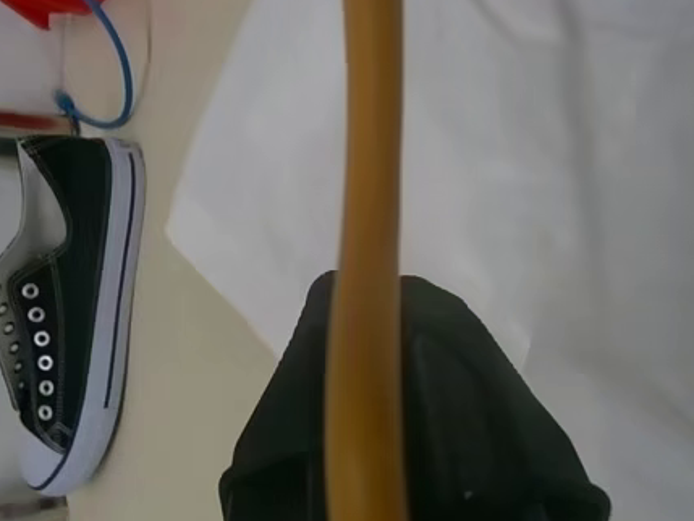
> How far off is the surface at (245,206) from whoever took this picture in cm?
About 32.2 centimeters
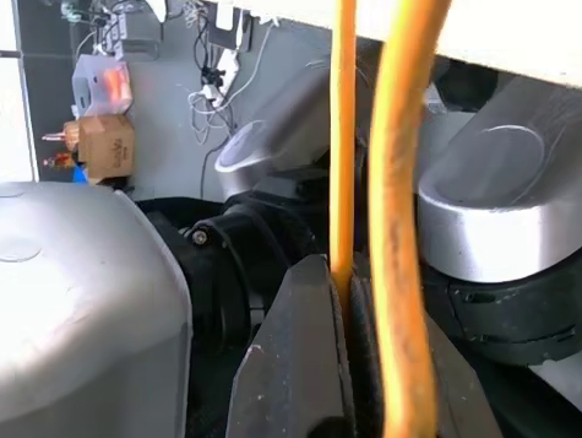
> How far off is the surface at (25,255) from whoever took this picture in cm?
About 13.0 centimeters
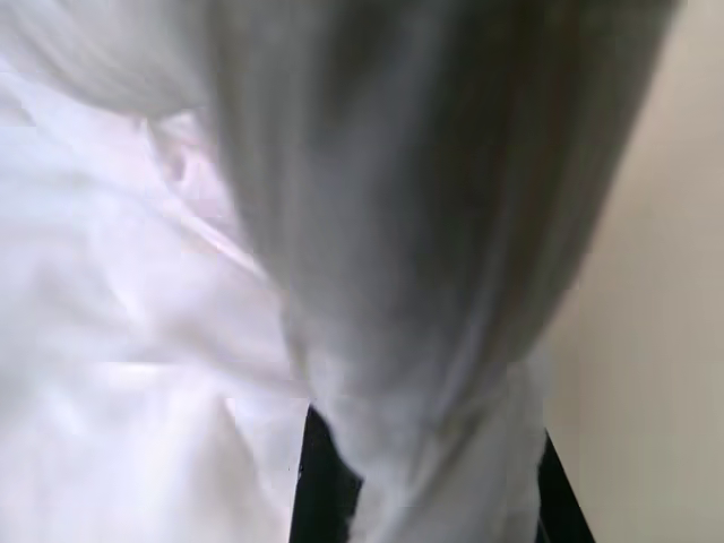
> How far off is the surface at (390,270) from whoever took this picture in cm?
About 8.6 centimeters
